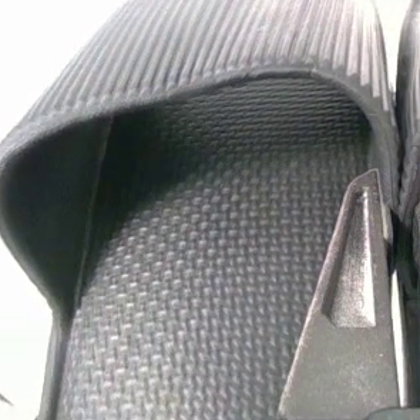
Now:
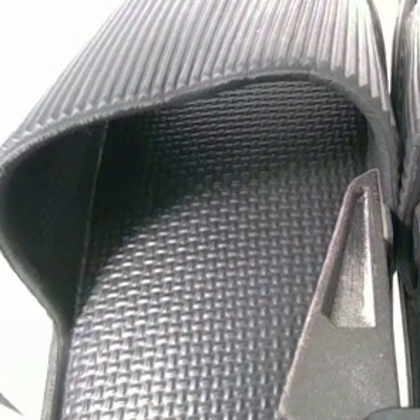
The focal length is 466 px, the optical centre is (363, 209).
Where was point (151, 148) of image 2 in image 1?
moved
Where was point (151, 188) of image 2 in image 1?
moved
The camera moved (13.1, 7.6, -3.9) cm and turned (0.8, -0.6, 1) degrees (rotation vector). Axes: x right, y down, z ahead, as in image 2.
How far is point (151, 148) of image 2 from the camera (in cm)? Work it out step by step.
Same point in image 1: it moved, so can't triangulate
Depth ≈ 13.0 cm
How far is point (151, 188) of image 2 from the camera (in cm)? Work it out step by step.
Same point in image 1: it moved, so can't triangulate
Depth ≈ 12.8 cm
